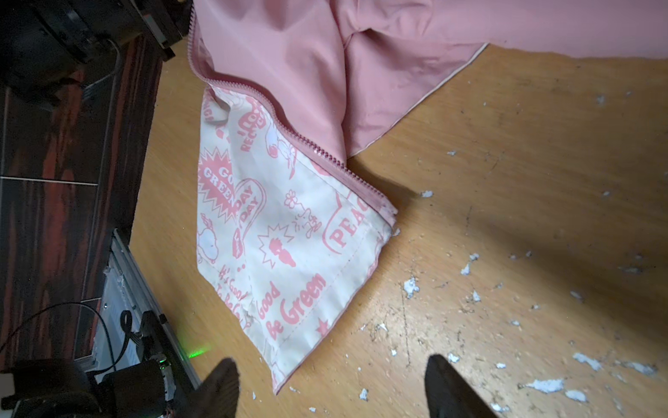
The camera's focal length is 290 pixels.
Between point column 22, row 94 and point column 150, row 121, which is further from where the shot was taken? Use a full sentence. Between point column 150, row 121 and point column 22, row 94, the greater distance from the camera belongs to point column 150, row 121.
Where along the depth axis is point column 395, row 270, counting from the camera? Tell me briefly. Point column 395, row 270 sits 18.0 centimeters from the camera.
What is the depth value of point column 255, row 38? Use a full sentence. From the look of it, point column 255, row 38 is 19.8 centimeters from the camera.
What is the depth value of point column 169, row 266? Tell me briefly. The camera depth at point column 169, row 266 is 38.9 centimeters.
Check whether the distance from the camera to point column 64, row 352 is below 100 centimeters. yes
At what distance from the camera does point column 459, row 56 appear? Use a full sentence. Measured from the camera, point column 459, row 56 is 15.3 centimeters away.
